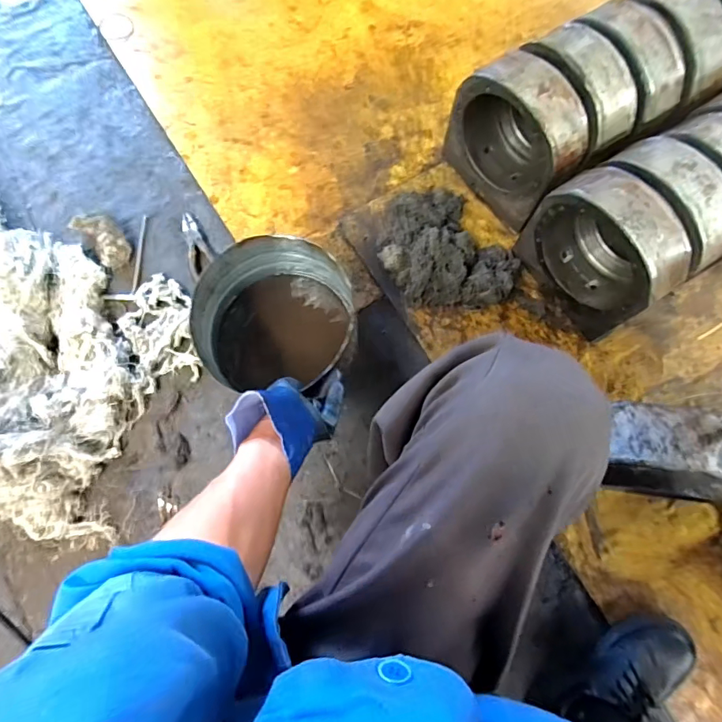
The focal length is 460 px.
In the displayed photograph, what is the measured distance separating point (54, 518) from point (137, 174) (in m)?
0.675

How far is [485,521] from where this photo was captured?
298 mm

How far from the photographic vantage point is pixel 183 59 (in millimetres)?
1018

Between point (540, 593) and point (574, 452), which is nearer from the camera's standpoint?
point (574, 452)

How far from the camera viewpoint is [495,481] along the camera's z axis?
0.296m

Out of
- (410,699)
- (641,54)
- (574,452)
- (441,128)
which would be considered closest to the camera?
(410,699)

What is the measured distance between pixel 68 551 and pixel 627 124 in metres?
1.157

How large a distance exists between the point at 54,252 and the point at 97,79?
436mm

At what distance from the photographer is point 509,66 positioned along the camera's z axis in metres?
0.709

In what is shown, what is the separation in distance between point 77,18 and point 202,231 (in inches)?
25.07

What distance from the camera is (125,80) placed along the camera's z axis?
1.009m

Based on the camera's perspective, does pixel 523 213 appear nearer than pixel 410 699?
No

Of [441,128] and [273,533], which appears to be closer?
[273,533]

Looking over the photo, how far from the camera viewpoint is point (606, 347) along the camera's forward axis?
855mm

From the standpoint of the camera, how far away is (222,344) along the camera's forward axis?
2.835ft

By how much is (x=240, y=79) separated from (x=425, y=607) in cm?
108.8

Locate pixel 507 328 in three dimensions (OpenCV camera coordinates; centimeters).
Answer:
(27.3, -6.0, 86.3)

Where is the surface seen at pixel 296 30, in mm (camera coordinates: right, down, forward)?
(-146, -752, 1051)

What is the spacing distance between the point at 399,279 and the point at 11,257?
702 mm

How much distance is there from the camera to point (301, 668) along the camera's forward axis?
0.824 feet

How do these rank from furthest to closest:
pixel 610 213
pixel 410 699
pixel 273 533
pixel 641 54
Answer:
1. pixel 641 54
2. pixel 610 213
3. pixel 273 533
4. pixel 410 699

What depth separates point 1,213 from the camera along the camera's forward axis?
92.5 centimetres

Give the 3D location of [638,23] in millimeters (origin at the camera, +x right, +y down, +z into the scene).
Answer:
(442, -537, 737)
